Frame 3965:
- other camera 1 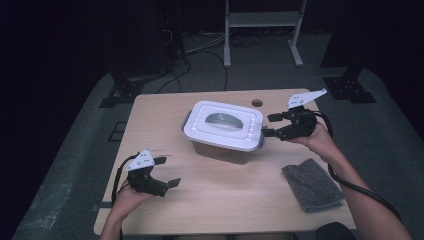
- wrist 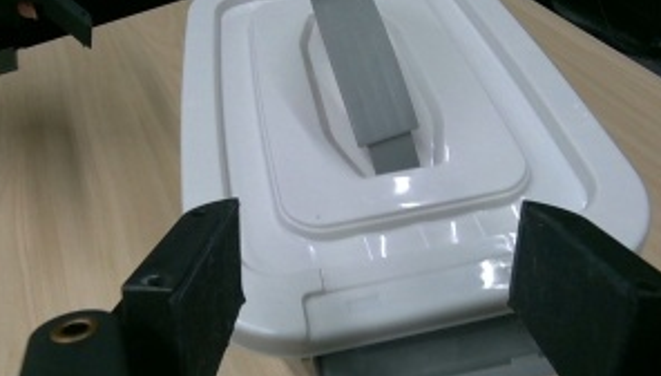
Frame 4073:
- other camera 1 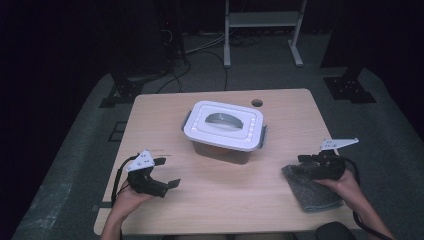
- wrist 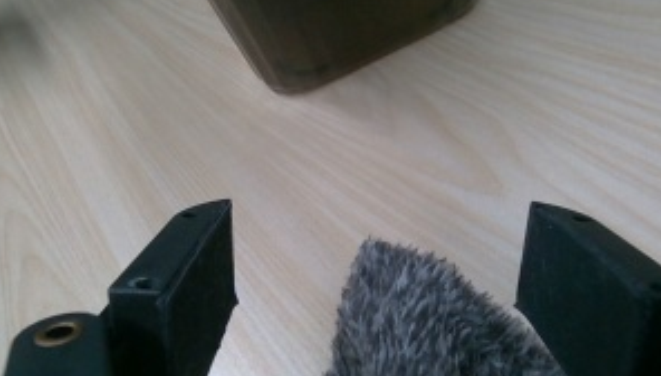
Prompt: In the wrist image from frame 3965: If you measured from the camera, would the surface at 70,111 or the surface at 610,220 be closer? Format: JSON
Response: {"answer": "surface at 610,220"}

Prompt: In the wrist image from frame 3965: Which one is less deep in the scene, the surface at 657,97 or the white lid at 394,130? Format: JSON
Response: {"answer": "white lid at 394,130"}

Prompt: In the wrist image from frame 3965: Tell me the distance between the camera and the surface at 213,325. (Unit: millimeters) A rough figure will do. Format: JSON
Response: {"answer_mm": 81}

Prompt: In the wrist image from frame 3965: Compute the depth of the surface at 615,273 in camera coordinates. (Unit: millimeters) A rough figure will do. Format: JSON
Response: {"answer_mm": 71}

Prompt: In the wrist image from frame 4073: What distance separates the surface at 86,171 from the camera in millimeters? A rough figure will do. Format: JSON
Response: {"answer_mm": 264}

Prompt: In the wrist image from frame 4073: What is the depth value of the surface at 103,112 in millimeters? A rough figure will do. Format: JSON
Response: {"answer_mm": 295}

